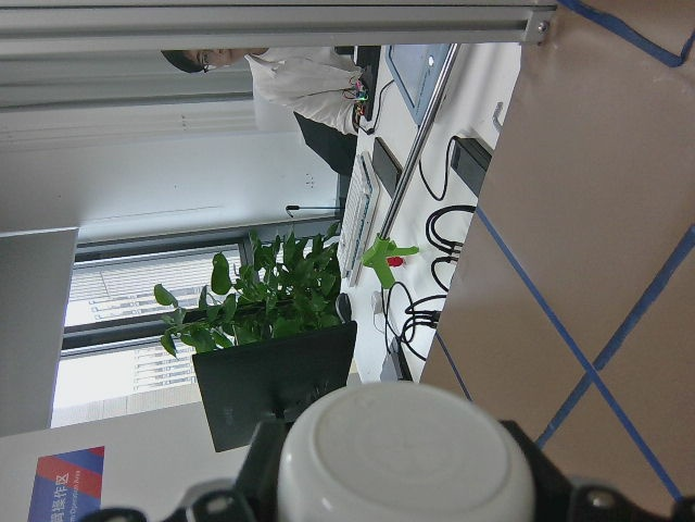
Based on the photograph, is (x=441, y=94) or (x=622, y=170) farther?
(x=441, y=94)

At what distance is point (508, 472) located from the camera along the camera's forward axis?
4.35 inches

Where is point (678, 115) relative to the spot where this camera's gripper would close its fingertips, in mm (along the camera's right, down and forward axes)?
(207, -154, 175)

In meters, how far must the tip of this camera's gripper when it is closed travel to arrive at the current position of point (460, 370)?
0.578

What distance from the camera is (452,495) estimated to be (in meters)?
0.104

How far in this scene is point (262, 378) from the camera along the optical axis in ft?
3.345

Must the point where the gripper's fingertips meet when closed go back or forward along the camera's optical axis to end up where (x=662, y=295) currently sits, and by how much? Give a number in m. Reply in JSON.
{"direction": "forward", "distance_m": 0.206}

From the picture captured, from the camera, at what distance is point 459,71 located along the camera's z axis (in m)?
0.752

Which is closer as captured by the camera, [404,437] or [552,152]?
[404,437]

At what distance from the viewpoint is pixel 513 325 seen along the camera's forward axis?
0.564 meters

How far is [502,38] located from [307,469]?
419 mm

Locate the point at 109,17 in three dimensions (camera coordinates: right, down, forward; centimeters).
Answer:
(-16.1, -16.3, 33.7)

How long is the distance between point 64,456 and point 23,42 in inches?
103.69

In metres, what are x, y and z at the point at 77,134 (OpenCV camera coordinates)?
(-1.778, -0.828, 3.295)

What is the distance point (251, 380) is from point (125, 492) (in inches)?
70.17

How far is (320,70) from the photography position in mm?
1461

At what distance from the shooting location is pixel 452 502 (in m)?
0.102

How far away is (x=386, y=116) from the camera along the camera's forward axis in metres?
1.083

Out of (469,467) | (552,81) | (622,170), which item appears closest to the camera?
(469,467)

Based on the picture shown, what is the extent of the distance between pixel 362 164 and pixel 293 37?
845 mm

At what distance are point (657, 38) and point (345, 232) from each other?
111.9cm

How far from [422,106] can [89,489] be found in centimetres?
240.0

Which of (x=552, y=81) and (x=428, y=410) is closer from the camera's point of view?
(x=428, y=410)

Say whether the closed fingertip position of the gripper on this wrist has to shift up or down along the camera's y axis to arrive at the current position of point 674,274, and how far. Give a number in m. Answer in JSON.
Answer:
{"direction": "up", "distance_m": 0.048}

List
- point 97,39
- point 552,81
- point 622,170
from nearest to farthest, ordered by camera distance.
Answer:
point 97,39 → point 622,170 → point 552,81

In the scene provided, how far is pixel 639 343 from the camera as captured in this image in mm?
393

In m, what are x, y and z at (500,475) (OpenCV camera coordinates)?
(0.032, 0.046, 0.109)
